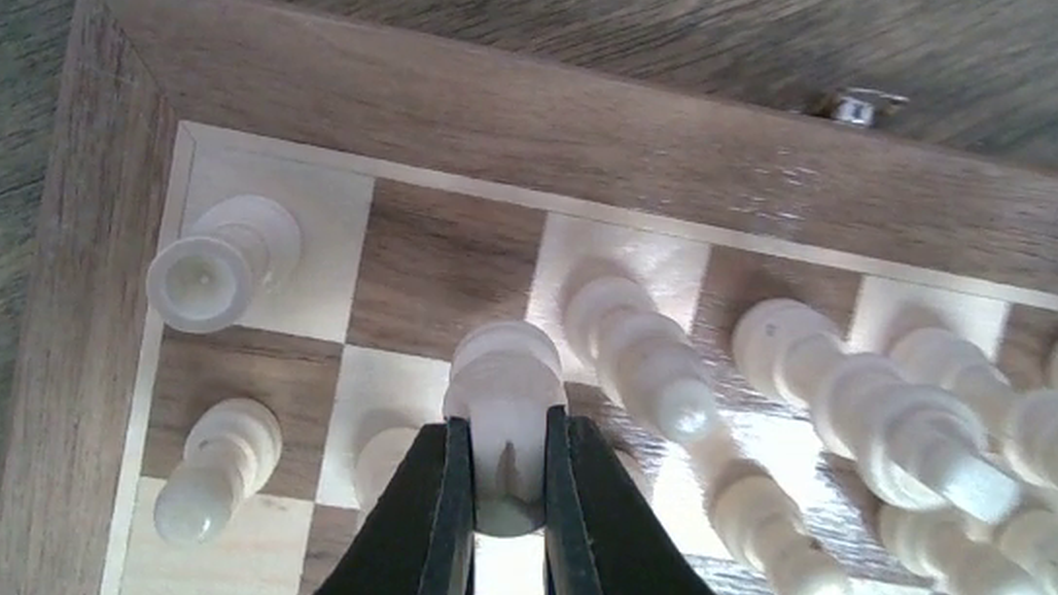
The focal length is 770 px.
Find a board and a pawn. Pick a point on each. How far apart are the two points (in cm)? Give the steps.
Board: pixel (456, 179), depth ≈ 13.3 cm
Pawn: pixel (232, 450), depth ≈ 12.1 cm
Difference across the image ≈ 5.6 cm
Depth difference = 13.3 - 12.1 = 1.2 cm
Distance = sqrt(difference across the image^2 + depth difference^2) = sqrt(5.6^2 + 1.2^2) = 5.7 cm
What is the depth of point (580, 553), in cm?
6.1
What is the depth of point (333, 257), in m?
0.132
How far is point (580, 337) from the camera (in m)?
0.132
